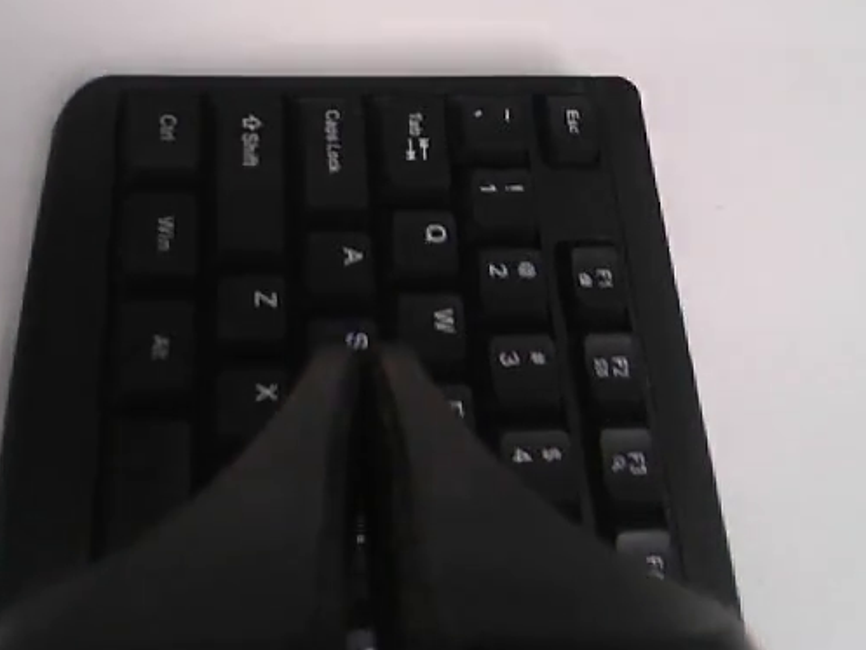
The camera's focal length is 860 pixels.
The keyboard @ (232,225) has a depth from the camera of 0.185 metres.
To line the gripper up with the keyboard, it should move 0.027 metres to the left and 0.005 metres up.
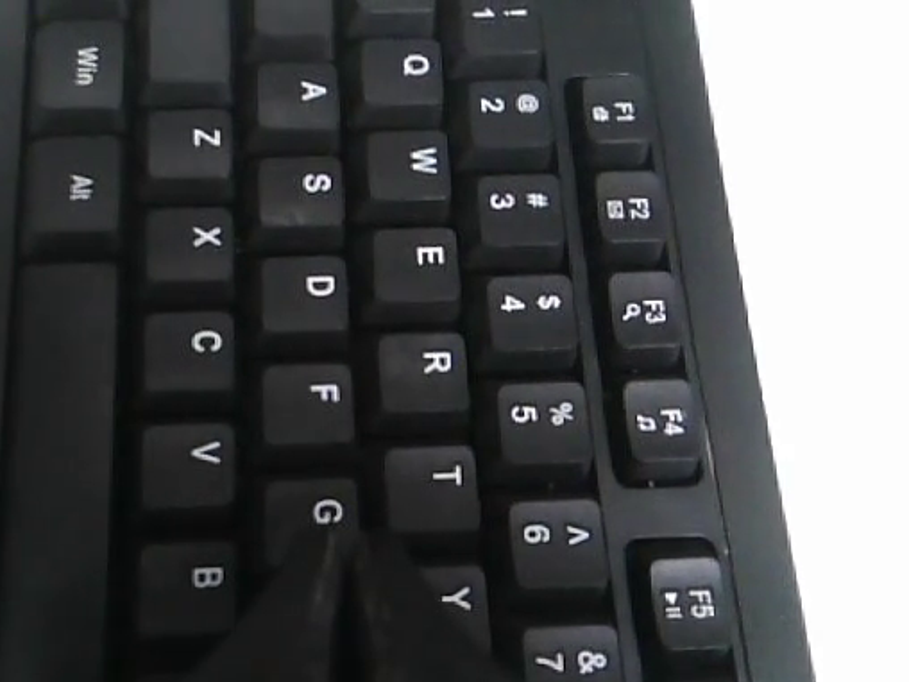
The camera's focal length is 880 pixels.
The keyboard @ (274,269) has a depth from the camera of 0.148 metres.
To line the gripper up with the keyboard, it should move 0.011 metres to the left and 0.041 metres up.
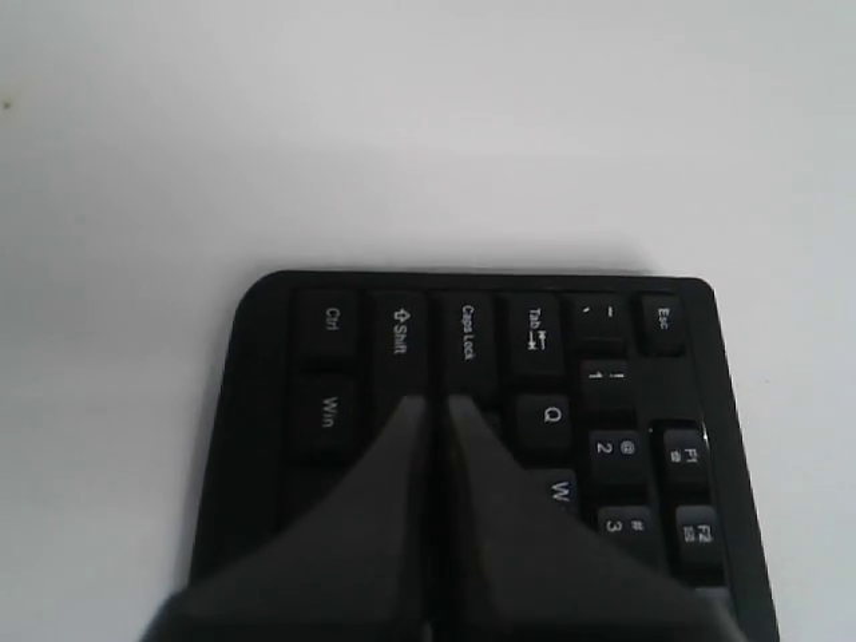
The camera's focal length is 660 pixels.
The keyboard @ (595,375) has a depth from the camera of 0.181 metres.
